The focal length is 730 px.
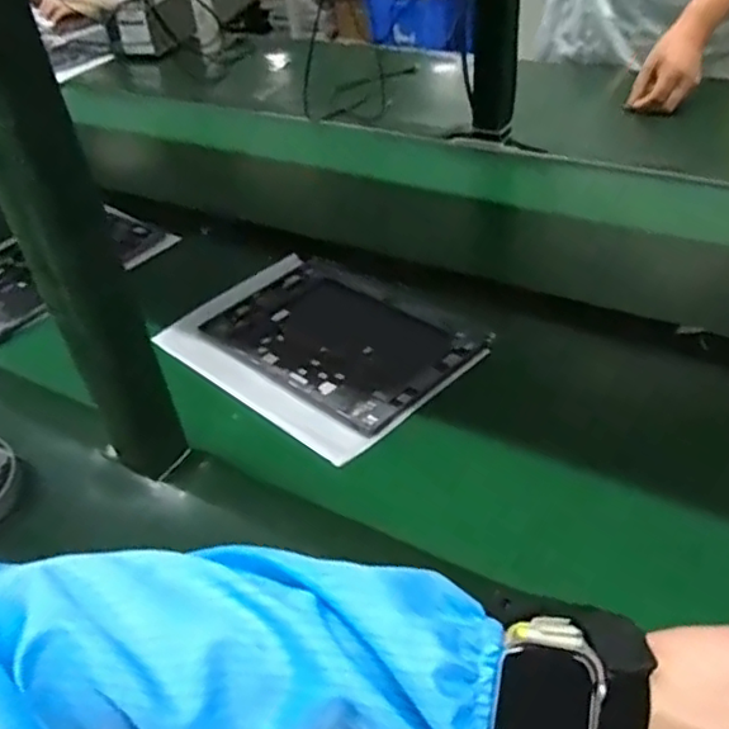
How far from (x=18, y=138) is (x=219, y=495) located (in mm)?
304

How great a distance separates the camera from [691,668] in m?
0.278

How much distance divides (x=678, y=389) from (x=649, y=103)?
603mm

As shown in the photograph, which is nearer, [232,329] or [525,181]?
[232,329]

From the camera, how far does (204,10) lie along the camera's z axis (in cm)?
208.8

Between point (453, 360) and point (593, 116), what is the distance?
2.814 ft

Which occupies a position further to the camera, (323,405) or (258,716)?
(323,405)

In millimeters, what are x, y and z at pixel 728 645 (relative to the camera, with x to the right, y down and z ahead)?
(147, 113, 283)

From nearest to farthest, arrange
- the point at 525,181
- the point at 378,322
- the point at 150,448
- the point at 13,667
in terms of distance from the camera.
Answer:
the point at 13,667 → the point at 150,448 → the point at 378,322 → the point at 525,181

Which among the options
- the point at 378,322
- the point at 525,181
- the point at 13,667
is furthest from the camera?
the point at 525,181

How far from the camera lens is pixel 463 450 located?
65.0 centimetres

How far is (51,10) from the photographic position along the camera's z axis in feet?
6.652

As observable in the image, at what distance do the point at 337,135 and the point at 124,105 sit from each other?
1.439ft

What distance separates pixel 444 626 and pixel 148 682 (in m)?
0.110

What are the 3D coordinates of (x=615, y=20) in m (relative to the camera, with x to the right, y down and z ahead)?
(0.434, -0.588, 1.314)

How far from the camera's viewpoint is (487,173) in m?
1.270

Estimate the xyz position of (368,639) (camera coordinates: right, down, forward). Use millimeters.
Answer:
(1, 102, 263)

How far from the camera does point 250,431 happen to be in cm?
63.9

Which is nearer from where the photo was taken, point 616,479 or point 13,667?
point 13,667

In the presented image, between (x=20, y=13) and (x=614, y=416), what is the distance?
1.762 feet

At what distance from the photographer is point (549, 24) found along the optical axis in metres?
1.447

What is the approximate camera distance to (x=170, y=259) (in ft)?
3.099

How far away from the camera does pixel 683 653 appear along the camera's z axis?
28.3 centimetres
